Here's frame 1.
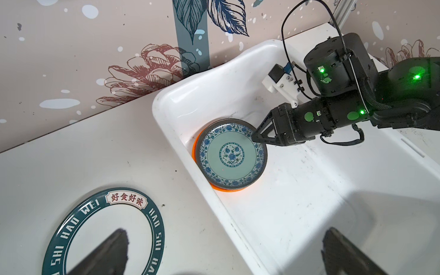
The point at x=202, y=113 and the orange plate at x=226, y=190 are 16.0 cm apart.
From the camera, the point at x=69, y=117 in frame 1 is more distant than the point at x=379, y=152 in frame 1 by 11.5 cm.
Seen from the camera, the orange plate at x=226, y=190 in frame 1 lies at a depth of 40.2 cm.
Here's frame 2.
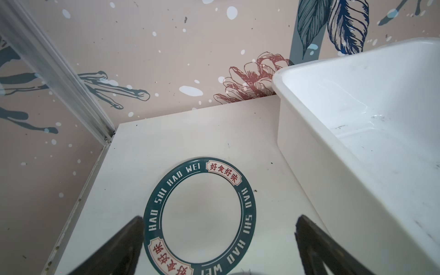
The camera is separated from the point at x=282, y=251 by 21.7 cm.
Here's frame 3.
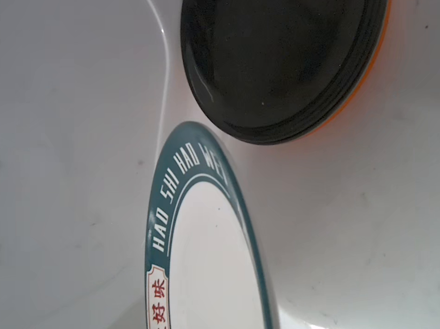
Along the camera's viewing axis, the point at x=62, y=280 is 24.4 cm out.
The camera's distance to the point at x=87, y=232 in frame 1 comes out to 36.5 cm.
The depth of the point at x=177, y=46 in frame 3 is 26.2 cm.
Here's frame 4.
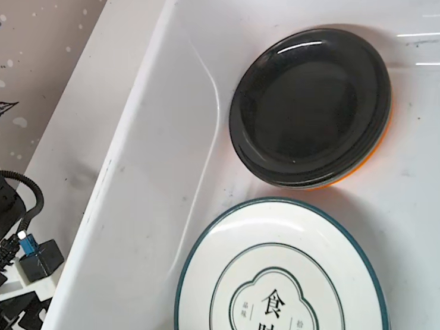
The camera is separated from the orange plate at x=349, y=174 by 35.5 cm.
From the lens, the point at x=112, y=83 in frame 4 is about 61.6 cm away.
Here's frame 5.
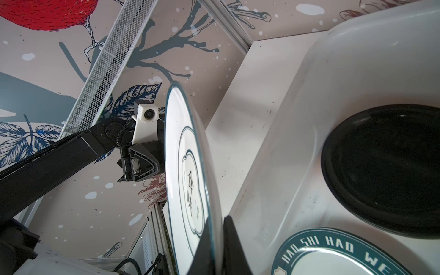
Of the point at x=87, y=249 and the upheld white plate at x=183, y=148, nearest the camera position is the upheld white plate at x=183, y=148.
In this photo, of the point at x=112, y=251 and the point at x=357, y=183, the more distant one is the point at x=112, y=251.
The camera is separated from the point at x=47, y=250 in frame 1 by 33.9 cm.
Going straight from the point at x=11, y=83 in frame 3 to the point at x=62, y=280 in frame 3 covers 12.7 cm.
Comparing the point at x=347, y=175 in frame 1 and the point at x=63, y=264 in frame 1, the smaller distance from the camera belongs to the point at x=63, y=264 in frame 1.
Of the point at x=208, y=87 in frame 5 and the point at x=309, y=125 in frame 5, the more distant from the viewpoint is the point at x=208, y=87 in frame 5.
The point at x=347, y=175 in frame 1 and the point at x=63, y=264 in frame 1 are 53.8 cm apart.
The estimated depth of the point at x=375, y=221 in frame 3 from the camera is 17.7 cm.
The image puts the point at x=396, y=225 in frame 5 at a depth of 17.2 cm.
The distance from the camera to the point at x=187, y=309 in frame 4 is 38.3 cm.
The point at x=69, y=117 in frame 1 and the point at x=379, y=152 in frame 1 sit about 64.1 cm from each other.
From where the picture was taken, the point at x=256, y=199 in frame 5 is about 20.2 cm away.
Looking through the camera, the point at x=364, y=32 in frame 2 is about 40.4 cm away.
